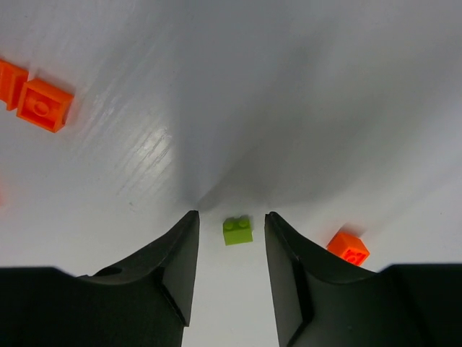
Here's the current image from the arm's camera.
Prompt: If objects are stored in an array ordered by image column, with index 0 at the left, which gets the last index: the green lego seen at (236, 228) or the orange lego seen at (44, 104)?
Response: the green lego

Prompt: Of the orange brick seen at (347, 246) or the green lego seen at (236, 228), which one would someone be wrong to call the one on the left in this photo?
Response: the orange brick

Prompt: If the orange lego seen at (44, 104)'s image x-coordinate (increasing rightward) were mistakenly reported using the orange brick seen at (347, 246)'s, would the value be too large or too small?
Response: too large

